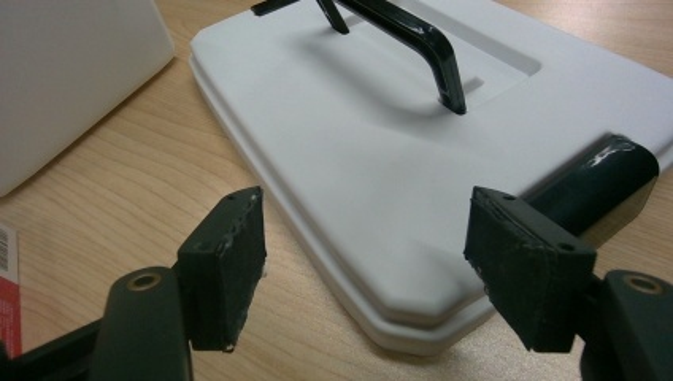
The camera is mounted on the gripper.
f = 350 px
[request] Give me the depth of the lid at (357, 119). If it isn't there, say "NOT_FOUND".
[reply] 16.0 cm
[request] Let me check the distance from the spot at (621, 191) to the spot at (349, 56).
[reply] 13.9 cm
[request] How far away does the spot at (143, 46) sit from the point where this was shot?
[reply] 22.3 cm
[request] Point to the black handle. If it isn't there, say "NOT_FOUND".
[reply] (421, 48)
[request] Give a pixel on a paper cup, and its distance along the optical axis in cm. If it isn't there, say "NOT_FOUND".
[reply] NOT_FOUND
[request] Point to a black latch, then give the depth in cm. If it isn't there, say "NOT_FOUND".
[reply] (610, 170), 12.9 cm
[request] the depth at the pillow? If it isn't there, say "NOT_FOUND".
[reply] NOT_FOUND
